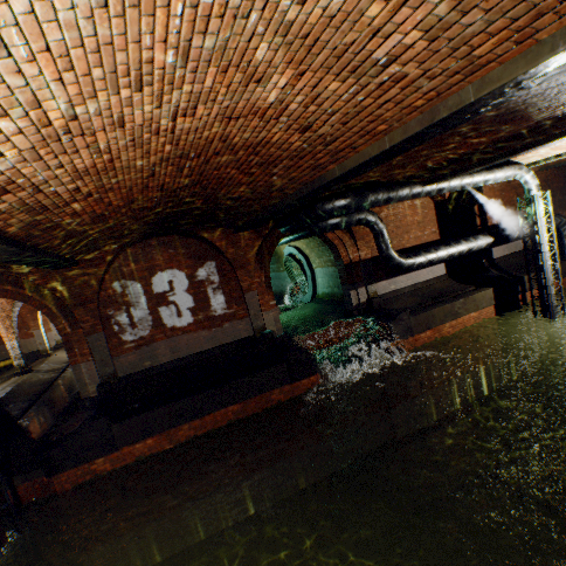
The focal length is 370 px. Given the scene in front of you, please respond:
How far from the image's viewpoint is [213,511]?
11.0 m

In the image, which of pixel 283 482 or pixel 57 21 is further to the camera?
pixel 283 482

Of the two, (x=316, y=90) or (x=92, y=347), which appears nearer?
(x=316, y=90)

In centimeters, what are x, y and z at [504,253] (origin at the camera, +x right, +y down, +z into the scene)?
(1122, -148, 1805)

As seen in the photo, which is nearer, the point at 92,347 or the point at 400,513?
the point at 400,513

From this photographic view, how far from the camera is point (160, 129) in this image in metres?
3.72

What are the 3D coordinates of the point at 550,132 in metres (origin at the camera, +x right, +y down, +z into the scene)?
(5.28, -2.95, 7.09)

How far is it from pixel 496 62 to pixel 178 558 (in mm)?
13061

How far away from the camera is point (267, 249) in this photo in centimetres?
1385

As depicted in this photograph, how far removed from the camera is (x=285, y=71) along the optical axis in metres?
3.02

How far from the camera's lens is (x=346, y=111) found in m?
3.78

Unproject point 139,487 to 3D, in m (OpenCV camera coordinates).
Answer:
(-3.88, 5.63, 10.39)

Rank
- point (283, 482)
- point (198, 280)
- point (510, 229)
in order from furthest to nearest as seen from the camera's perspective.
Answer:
point (510, 229) → point (198, 280) → point (283, 482)

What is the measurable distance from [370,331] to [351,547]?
260 inches

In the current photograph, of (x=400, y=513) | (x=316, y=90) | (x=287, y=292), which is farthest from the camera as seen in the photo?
(x=287, y=292)

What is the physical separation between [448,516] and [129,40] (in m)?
12.9

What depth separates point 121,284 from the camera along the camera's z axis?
12382mm

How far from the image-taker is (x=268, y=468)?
1160 cm

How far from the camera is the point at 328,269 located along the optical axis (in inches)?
712

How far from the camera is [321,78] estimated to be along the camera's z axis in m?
3.16

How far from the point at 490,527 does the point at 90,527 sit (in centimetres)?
1083

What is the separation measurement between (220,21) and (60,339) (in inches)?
1256

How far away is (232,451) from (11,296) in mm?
7819
